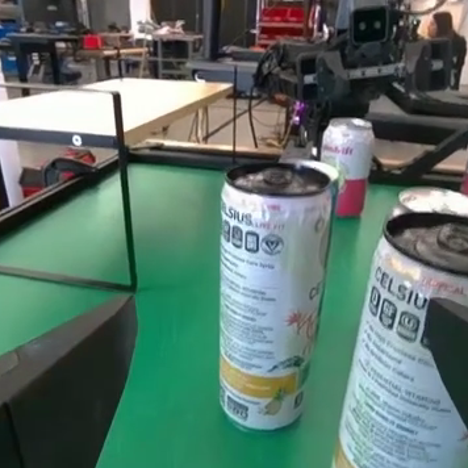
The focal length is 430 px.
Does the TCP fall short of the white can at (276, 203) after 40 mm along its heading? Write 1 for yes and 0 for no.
1
